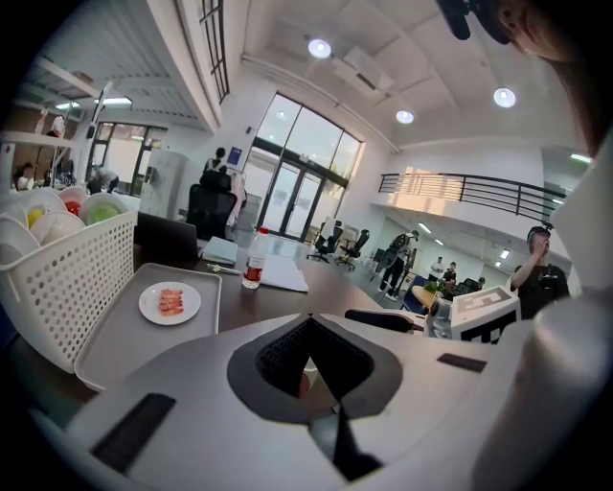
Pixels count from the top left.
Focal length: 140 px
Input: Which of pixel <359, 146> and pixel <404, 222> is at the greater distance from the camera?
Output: Pixel <404, 222>.
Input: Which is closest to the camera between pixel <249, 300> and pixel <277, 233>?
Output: Pixel <249, 300>.
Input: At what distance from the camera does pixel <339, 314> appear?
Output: 0.52 meters.
